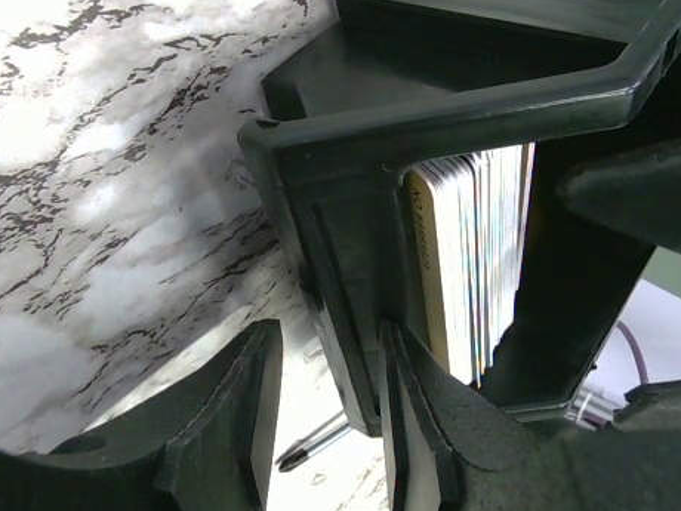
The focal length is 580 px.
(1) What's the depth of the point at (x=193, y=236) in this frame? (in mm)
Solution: 138 millimeters
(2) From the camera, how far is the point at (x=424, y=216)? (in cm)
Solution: 11.8 centimeters
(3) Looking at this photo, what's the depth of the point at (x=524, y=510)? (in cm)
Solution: 4.5 centimeters
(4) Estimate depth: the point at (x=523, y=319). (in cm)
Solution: 19.5 centimeters
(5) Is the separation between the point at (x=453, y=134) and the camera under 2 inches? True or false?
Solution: false
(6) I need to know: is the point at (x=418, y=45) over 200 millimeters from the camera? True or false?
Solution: false
